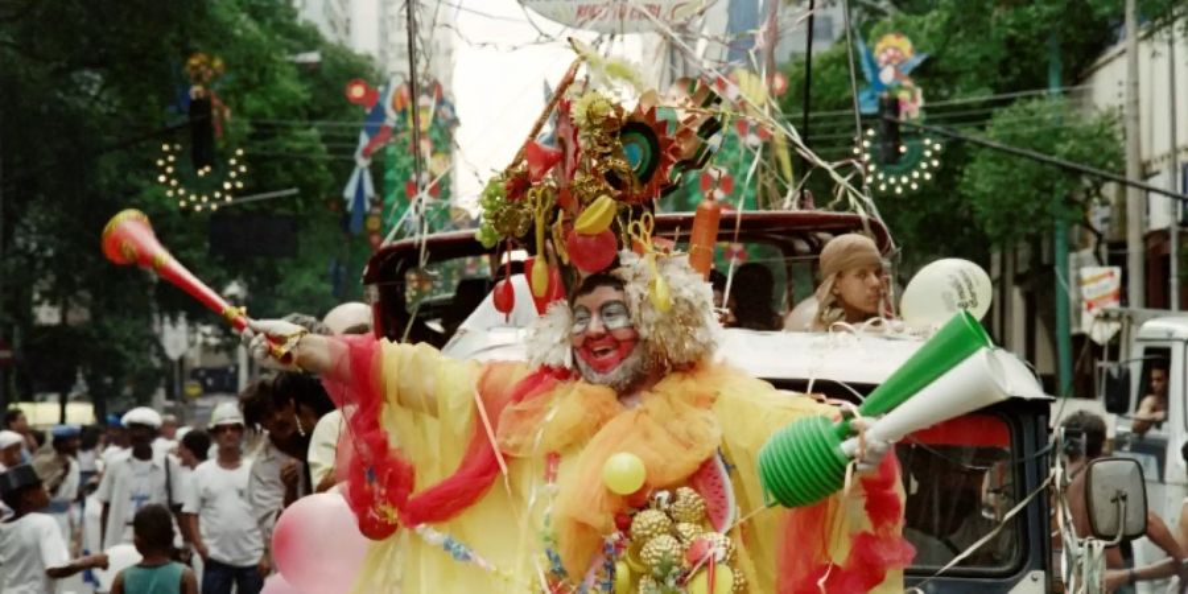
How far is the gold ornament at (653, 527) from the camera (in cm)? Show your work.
Opposite edges: (630, 525), (671, 525)
True span ≈ 10.8 cm
Span in pixels = 671 - 630 = 41 px
Focal length ≈ 2220 px
Depth = focal length · true span / span in pixels = 2220 · 10.8 / 41 = 584.8 cm
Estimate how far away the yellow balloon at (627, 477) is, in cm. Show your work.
Opposite edges: (601, 474), (647, 474)
True span ≈ 12.0 cm
Span in pixels = 647 - 601 = 46 px
Depth = focal length · true span / span in pixels = 2220 · 12.0 / 46 = 579.1 cm
